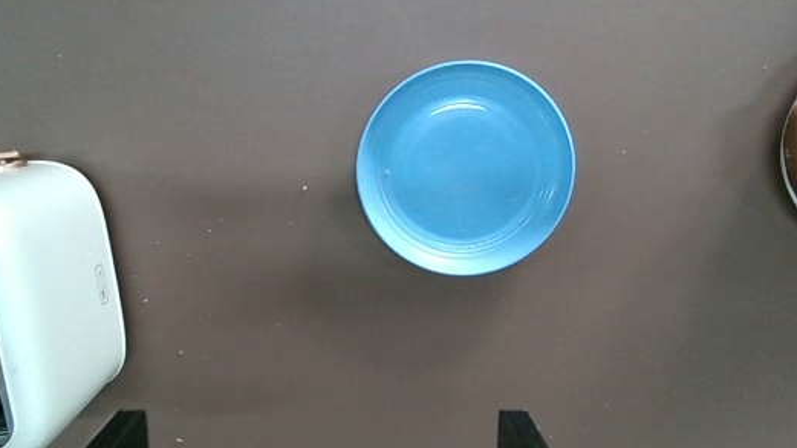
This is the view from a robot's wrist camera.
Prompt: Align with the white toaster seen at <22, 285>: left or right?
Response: left

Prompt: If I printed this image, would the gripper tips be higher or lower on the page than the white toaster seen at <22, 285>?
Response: The gripper tips are lower in the image.

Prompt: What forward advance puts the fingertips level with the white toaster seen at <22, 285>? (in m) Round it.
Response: About 0.27 meters along the axis.

